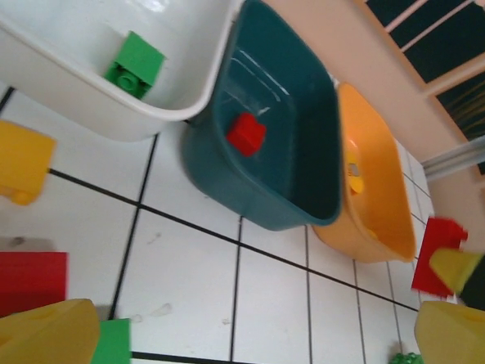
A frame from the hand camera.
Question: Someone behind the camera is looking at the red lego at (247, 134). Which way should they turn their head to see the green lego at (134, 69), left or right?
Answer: left

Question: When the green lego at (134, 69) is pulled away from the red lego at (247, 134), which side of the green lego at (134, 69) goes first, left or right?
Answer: left

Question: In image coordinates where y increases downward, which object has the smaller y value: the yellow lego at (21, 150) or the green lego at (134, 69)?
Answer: the green lego

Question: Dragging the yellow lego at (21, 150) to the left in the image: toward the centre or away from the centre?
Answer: away from the centre

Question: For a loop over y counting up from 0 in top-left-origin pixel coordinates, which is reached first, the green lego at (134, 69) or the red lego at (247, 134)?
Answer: the green lego

